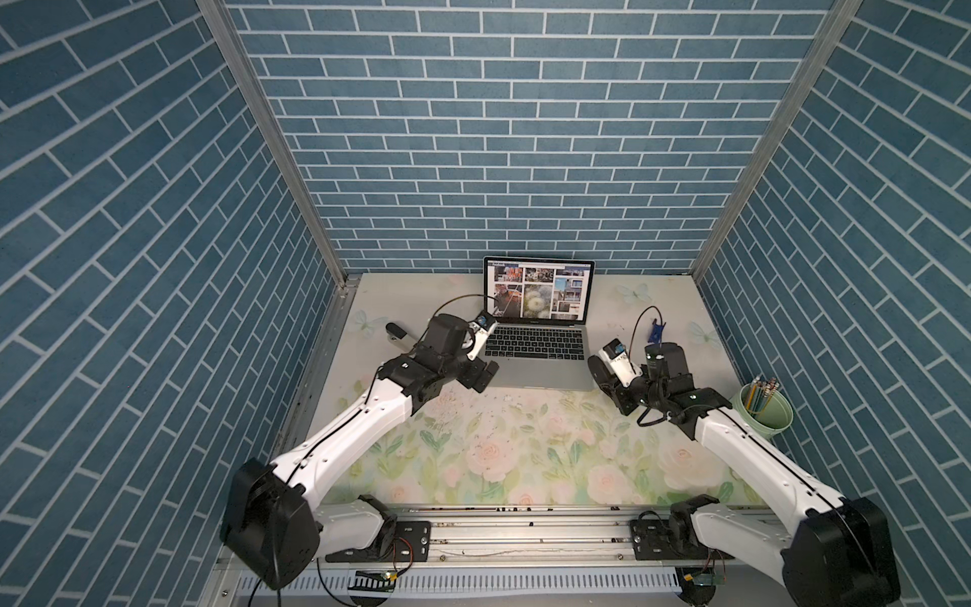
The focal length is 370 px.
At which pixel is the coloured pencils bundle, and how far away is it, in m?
(761, 391), 0.781 m
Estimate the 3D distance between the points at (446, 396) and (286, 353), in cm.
43.6
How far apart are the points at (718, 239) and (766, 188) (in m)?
0.220
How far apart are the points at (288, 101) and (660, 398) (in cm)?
100.7
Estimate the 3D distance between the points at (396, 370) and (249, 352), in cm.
46.7
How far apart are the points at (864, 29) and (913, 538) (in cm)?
90.2
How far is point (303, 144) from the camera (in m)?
0.923
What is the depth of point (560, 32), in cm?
74.4
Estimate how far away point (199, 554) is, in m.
0.689
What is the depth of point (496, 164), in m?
0.968
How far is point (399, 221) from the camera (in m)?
1.109
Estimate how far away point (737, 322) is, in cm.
106.3
